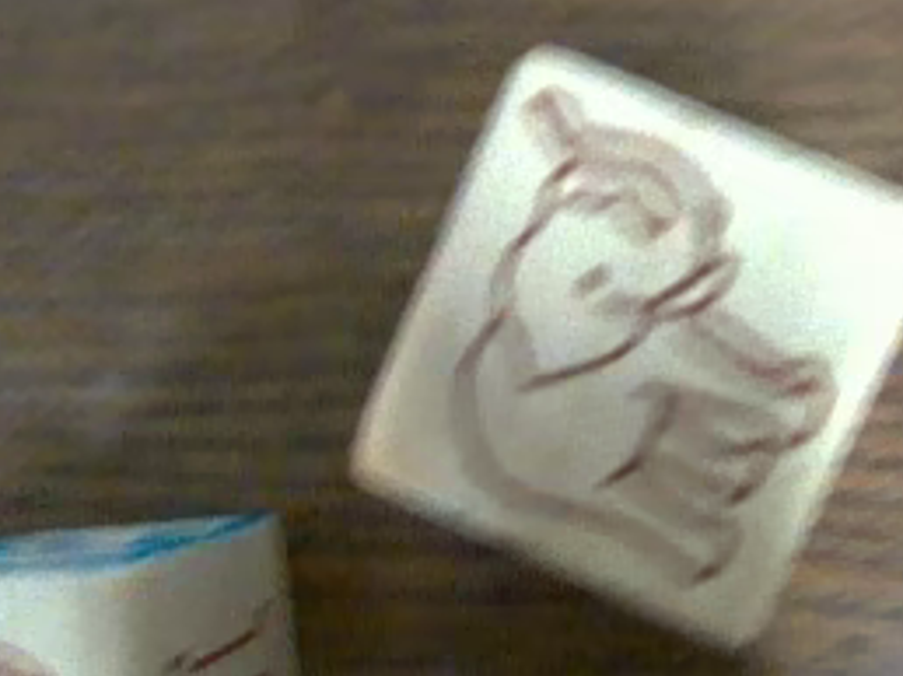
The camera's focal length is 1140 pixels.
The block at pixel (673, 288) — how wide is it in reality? 3.0 centimetres.
